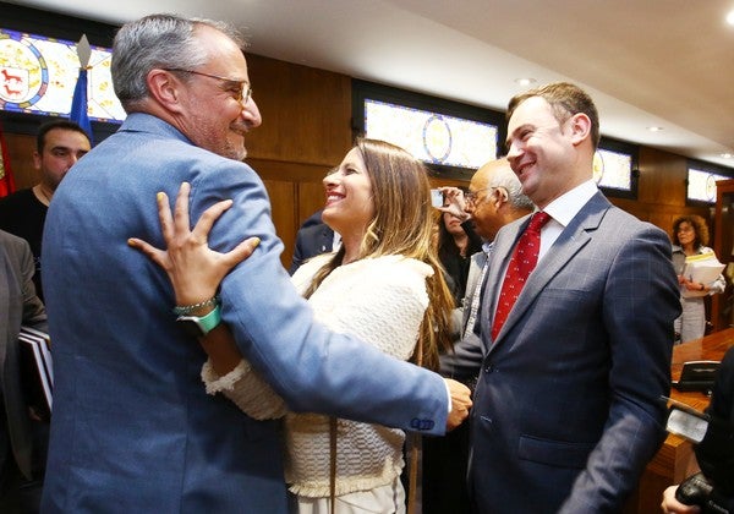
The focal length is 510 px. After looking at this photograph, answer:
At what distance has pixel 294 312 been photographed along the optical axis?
785 millimetres

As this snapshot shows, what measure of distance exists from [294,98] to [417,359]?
3798mm

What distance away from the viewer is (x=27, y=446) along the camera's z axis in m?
1.79

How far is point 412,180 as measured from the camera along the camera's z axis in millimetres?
1452

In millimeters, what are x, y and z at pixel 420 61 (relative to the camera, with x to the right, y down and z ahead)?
(466, -1707, 4496)

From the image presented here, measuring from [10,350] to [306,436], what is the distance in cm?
127

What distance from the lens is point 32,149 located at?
3479mm

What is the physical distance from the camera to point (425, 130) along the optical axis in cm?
556

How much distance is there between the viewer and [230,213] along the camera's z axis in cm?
80

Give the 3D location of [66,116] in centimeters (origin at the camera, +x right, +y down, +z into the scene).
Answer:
(-209, -97, 357)

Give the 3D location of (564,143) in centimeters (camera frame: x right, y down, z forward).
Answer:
(50, -29, 131)

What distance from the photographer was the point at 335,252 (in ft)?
5.26

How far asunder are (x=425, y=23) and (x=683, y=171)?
7580mm

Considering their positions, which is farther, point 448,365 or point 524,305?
point 448,365

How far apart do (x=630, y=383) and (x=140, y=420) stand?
36.1 inches

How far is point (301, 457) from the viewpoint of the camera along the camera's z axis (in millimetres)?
1056

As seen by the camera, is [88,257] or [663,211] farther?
[663,211]

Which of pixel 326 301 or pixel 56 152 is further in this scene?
pixel 56 152

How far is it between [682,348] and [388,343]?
9.58 feet

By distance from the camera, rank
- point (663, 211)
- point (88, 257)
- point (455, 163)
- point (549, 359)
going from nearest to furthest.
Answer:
point (88, 257) < point (549, 359) < point (455, 163) < point (663, 211)

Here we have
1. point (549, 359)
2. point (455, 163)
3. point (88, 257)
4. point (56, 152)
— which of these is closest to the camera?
point (88, 257)

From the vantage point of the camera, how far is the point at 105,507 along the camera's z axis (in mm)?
815

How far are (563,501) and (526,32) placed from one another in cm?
345
